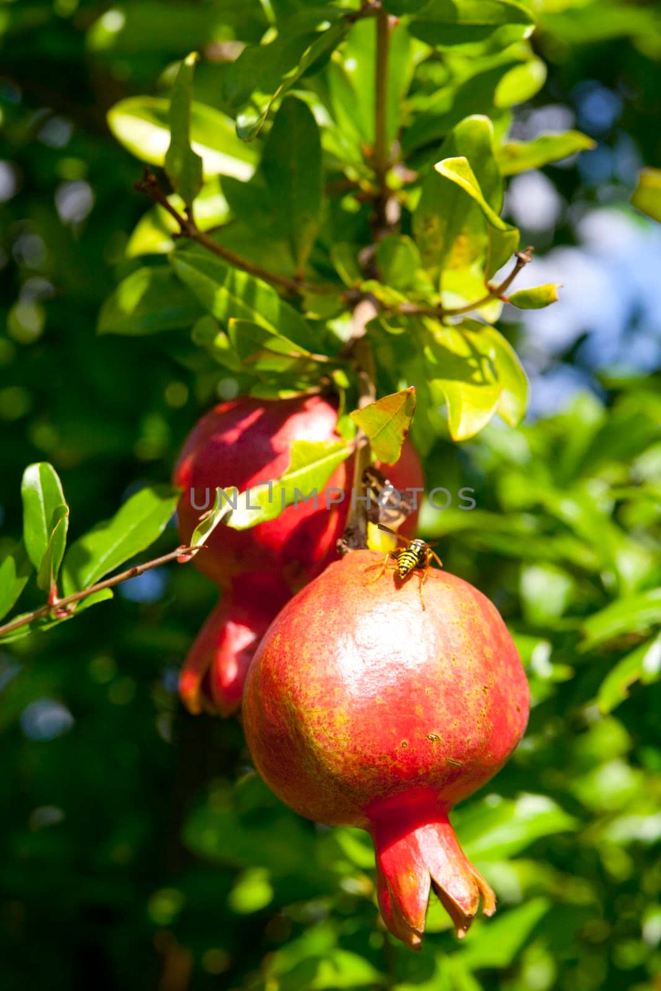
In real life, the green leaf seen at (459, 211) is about 0.06 metres long.
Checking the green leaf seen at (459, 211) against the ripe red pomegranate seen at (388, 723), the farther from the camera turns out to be the green leaf.
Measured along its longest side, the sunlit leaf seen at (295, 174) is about 0.06 metres.
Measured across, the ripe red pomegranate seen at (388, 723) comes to 0.07 metres.
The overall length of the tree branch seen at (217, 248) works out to 0.07 metres.
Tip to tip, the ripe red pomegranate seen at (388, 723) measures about 0.10 metres.
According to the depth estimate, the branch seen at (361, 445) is 0.42 metres from the camera.
